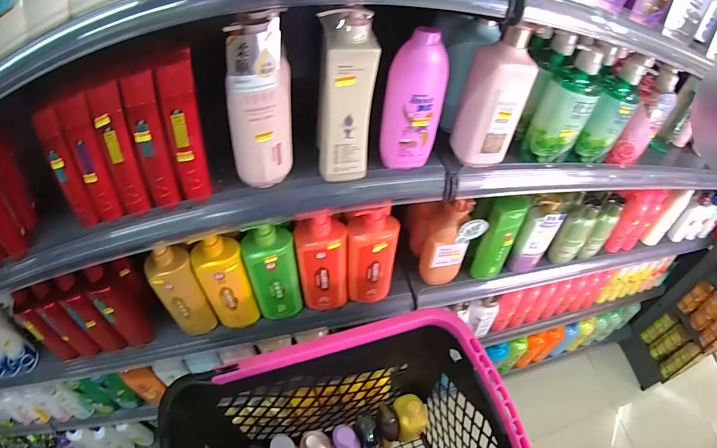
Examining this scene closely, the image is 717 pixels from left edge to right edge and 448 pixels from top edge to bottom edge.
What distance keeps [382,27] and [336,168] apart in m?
0.536

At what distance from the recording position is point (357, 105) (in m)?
0.447

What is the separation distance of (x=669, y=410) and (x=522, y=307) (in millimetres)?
1090

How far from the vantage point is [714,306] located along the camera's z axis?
98.7cm

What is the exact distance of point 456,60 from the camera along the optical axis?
1.785 ft

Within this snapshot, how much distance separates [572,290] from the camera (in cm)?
104.3

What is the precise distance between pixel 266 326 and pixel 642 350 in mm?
1665

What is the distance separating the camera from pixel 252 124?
0.438 m

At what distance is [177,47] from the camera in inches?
16.77

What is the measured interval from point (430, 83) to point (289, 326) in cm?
59.5

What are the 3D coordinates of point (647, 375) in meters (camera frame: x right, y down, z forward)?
(1.350, 0.694, 1.359)

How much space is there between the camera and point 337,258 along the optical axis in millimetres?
668

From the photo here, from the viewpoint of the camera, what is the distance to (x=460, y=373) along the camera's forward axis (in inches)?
25.98

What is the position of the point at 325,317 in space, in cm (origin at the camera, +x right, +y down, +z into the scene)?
(-7.6, 19.9, 83.0)

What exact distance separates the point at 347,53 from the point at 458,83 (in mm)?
228

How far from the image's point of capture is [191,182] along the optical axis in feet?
1.572

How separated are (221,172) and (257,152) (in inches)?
4.40

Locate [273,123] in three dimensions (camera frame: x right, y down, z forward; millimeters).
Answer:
(-105, -120, 448)
